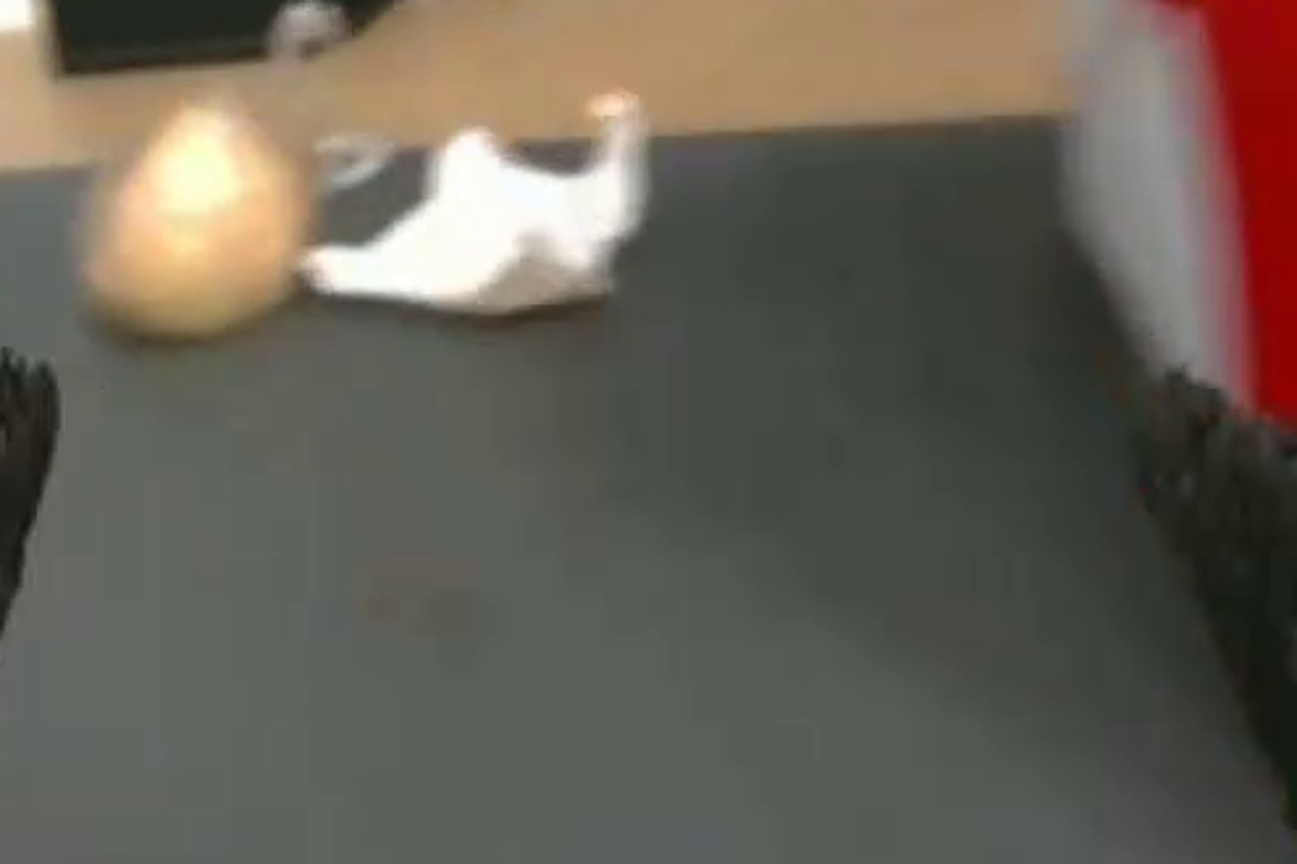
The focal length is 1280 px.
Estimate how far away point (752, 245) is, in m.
0.437
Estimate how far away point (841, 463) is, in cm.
32.9
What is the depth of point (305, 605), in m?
0.322
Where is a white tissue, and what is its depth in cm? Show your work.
Location: (508, 235)
Endpoints: (302, 274), (645, 184)
Apparent size = sqrt((645 - 302)^2 + (274 - 184)^2) = 355 px
True size ≈ 12.4 cm
Distance = focal length * true size / apparent size = 1280 * 12.4 / 355 = 44.7 cm
